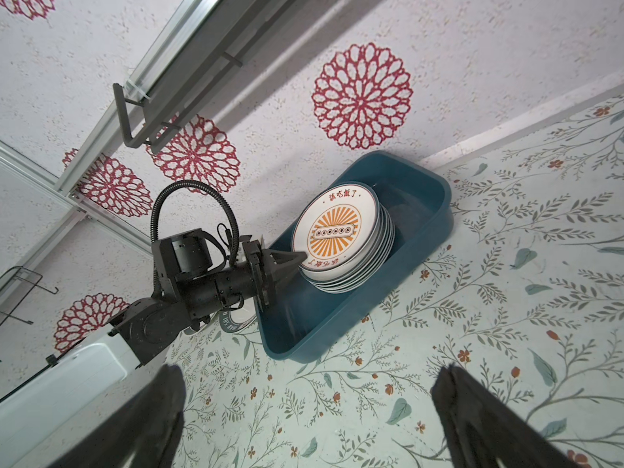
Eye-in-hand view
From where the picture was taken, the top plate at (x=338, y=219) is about 48.6cm away.
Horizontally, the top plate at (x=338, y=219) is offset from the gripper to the right.
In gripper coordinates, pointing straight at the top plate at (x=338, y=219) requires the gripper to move down.
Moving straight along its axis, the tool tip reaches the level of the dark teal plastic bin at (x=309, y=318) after 29.4cm.
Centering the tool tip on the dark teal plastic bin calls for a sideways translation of 0.8cm left.
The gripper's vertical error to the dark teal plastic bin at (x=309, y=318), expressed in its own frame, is 25.5cm down.
